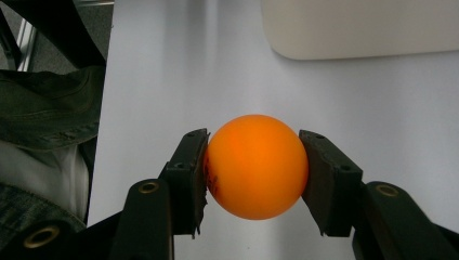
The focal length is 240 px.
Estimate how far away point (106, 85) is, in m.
0.224
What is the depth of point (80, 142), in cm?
28.9
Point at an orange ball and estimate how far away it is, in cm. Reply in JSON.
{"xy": [257, 168], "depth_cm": 6.6}
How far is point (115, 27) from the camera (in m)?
0.241
